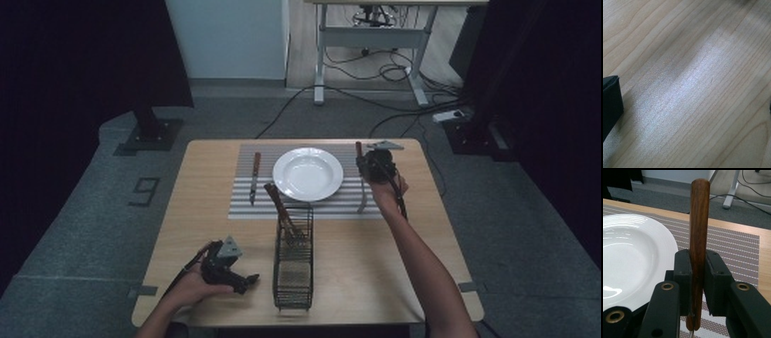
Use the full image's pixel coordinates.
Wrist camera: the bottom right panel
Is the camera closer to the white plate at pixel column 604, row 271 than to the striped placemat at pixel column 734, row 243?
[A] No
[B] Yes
B
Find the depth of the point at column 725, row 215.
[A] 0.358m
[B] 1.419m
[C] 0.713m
B
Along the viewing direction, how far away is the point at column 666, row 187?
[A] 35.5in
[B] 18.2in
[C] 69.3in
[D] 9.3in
C
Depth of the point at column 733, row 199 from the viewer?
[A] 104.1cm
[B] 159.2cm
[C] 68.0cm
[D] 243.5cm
B
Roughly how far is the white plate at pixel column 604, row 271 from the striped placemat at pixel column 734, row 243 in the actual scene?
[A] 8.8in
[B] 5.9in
A
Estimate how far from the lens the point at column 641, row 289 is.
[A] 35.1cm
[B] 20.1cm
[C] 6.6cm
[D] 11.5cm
B
